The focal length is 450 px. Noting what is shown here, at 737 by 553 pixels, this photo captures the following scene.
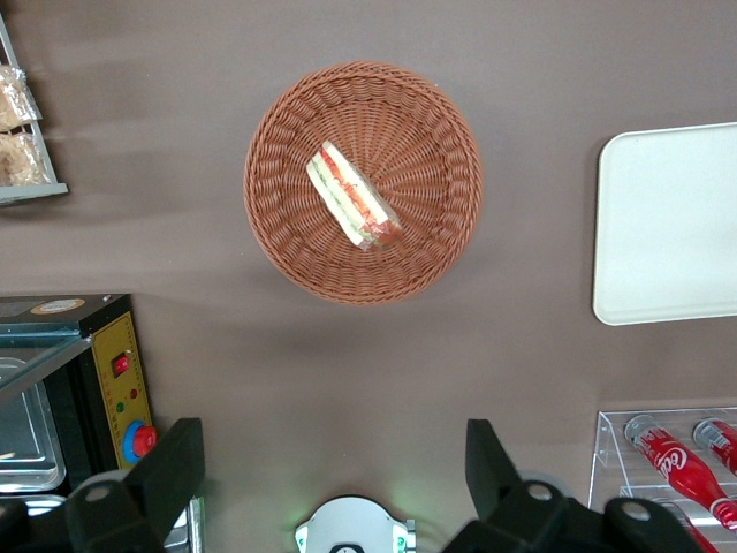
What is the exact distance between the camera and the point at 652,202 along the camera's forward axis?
598 mm

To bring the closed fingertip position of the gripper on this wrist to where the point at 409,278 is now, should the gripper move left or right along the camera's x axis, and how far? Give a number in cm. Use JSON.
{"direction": "right", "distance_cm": 6.2}

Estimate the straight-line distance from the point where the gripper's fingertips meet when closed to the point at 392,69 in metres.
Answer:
0.452

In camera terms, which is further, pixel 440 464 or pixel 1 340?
pixel 440 464

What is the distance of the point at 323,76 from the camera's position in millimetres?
510

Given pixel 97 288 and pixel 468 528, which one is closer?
pixel 468 528

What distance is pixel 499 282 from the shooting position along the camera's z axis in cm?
63.3

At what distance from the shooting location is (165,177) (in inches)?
23.57

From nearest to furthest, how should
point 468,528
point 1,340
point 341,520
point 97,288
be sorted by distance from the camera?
point 468,528 → point 1,340 → point 97,288 → point 341,520

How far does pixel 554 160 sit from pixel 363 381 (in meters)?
0.412

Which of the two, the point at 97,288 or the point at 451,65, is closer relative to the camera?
the point at 451,65

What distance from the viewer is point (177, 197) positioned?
605mm

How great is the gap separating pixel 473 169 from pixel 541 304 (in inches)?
9.18

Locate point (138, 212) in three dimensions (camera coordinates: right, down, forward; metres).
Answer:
(-0.321, -0.096, 0.612)

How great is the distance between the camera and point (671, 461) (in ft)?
1.915

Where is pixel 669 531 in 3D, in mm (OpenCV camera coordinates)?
(60, 50, 90)

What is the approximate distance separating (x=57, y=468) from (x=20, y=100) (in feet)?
1.501

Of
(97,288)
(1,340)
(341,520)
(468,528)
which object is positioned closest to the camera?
(468,528)

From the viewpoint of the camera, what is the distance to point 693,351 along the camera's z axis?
658 mm

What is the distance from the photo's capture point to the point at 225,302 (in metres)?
0.646

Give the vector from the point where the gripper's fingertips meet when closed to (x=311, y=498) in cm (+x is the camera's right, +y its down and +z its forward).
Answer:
(-8.8, 30.6, 57.5)

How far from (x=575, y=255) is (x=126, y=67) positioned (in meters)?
0.642

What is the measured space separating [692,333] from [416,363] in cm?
40.7

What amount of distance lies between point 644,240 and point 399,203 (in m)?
0.344

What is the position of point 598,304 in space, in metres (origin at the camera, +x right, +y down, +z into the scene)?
(0.324, 0.032, 0.635)

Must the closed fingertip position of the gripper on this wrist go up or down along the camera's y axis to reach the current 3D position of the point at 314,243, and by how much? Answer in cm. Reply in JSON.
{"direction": "up", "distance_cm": 10.5}

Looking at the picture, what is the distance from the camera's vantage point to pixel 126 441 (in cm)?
61.7
